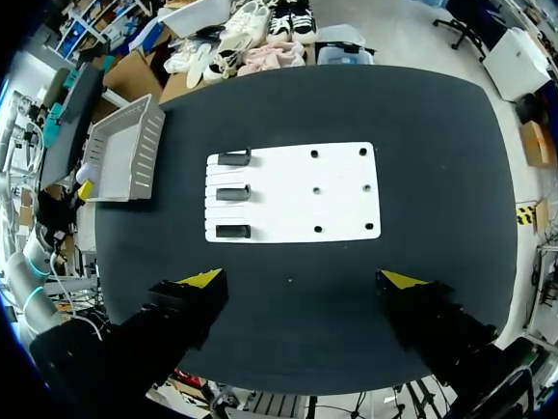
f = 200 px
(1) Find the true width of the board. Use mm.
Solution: About 160 mm
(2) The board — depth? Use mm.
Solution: About 323 mm
